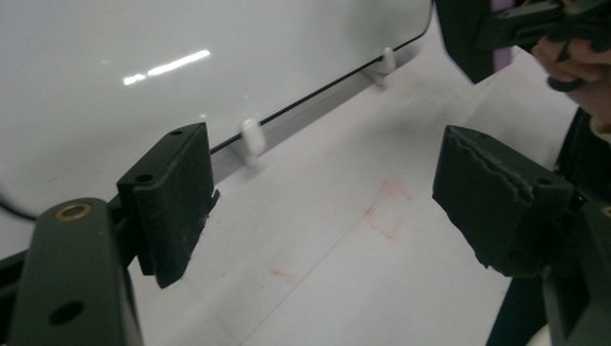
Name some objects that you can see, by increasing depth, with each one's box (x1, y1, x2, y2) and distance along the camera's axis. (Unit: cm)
1. white board: [0, 0, 431, 212], 13.2 cm
2. white plastic clip: [239, 118, 267, 166], 19.1 cm
3. white plastic clip: [363, 48, 398, 86], 29.0 cm

